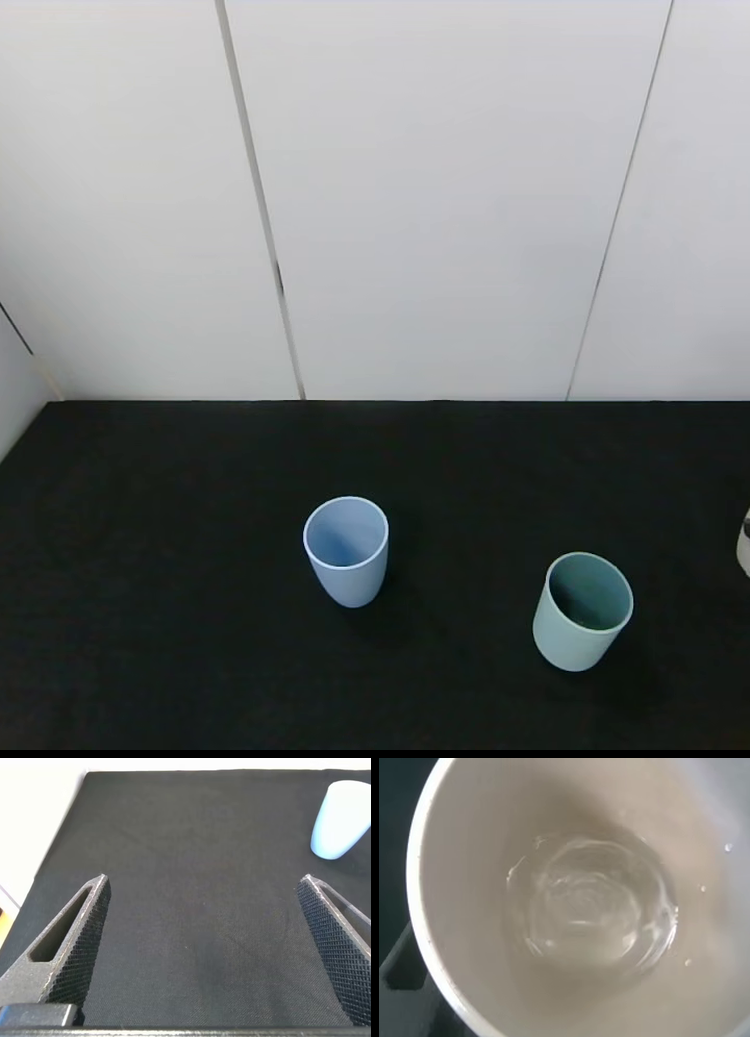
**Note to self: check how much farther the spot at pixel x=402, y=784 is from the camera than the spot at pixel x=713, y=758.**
I'd say 18.3 cm.

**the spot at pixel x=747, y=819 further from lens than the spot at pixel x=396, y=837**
No

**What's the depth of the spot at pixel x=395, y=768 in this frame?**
Depth: 26.8 cm.

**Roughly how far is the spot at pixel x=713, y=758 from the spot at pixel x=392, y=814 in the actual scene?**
It's about 24.0 cm.

